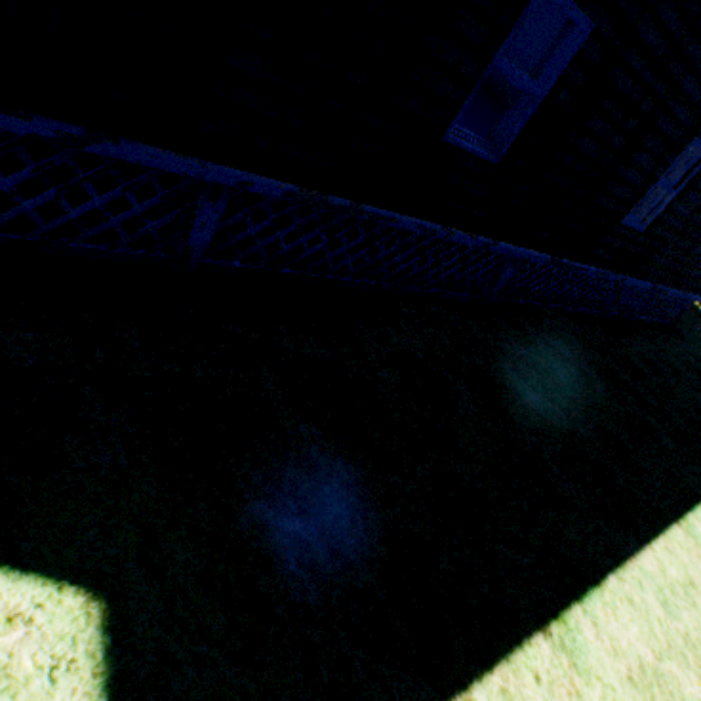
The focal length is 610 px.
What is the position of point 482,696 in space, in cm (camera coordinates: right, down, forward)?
(92, 243, 390)

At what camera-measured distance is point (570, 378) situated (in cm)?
926

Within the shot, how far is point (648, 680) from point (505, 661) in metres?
1.77

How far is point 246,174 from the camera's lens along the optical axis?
547cm

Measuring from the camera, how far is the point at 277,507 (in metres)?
4.35

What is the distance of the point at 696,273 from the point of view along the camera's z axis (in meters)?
14.2

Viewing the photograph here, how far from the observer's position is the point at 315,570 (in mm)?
4073

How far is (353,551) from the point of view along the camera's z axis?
4.37m

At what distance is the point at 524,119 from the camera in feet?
22.2

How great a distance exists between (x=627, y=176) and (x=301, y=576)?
7727mm

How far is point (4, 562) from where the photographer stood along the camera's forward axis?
3.24 m

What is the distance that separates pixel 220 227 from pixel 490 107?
14.6 meters

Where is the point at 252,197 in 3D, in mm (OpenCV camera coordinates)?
(-1077, -1749, 7865)

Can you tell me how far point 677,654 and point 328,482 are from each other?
4006mm

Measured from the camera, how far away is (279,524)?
13.9ft

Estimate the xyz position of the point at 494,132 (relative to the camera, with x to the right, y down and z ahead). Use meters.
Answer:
(3.62, -5.22, 15.40)
